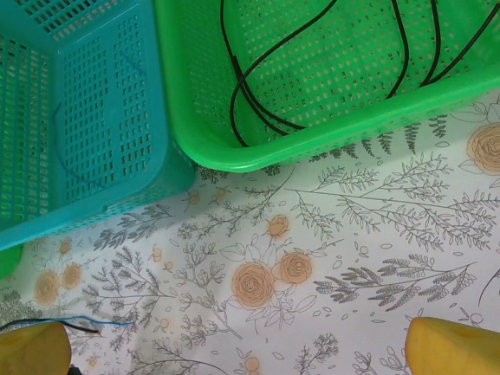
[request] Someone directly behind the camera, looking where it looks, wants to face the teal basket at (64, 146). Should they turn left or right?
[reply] left
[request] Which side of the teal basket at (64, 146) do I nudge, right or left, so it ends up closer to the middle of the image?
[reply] left
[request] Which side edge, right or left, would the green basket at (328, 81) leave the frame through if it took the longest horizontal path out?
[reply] left
